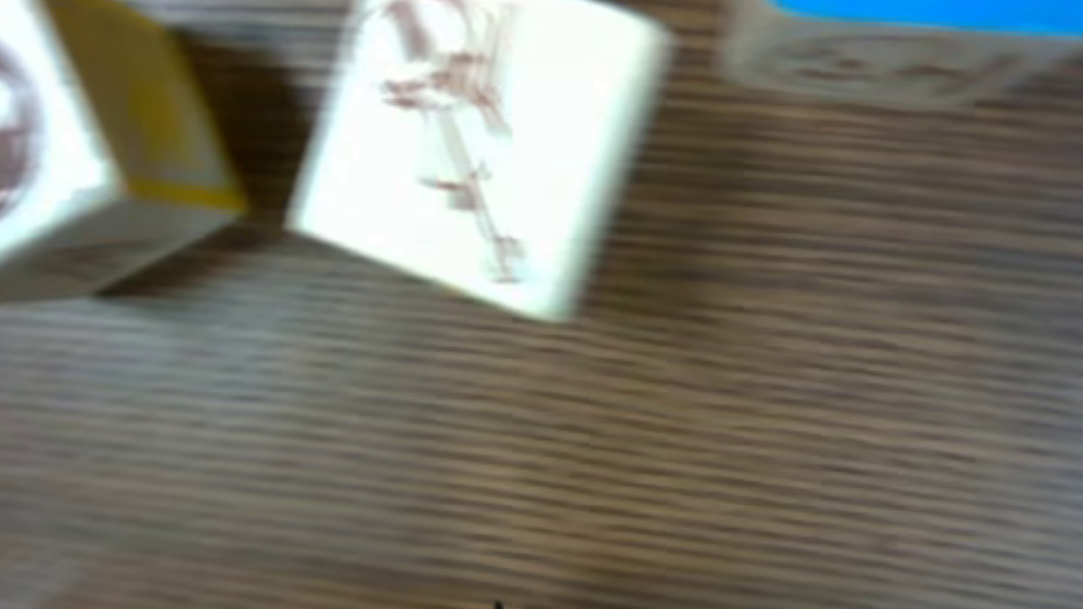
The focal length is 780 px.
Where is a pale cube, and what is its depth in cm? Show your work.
Position in the image: (475, 126)
Edges: (331, 81), (625, 179)
Span in pixels = √((625 − 331)² + (179 − 81)²) = 310 px
Real span ≈ 3.1 cm
Distance from the camera = focal length × real span / span in pixels = 780 × 3.1 / 310 = 7.8 cm
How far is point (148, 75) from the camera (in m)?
0.097
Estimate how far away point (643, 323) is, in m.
0.105
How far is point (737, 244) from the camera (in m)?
0.102
